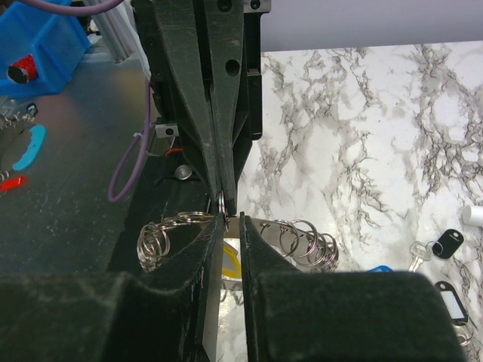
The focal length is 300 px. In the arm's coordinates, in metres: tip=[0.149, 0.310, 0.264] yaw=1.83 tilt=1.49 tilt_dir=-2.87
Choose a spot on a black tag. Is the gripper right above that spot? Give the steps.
Black tag: at (451, 239)
Where the gripper would land: (262, 319)
Offset right in the image ≈ 0.242 m
Offset up in the image ≈ 0.083 m
Image right, in the arm's axes = (cos(yaw), sin(yaw)) = (cos(1.83), sin(1.83)) = (-0.256, 0.967)
Image up, in the arm's axes = (-sin(yaw), cos(yaw)) = (-0.967, -0.256)
Move = offset right × image right + offset up × image up = 0.242 × (-0.256, 0.967) + 0.083 × (-0.967, -0.256) = (-0.142, 0.213) m
Goal = tip + move = (0.149, 0.310) + (-0.142, 0.213) = (0.007, 0.523) m
Distance to move = √((-0.142)² + 0.213²) = 0.256 m
Lined up (within 0.02 m)? 0.256 ≥ 0.02, so no
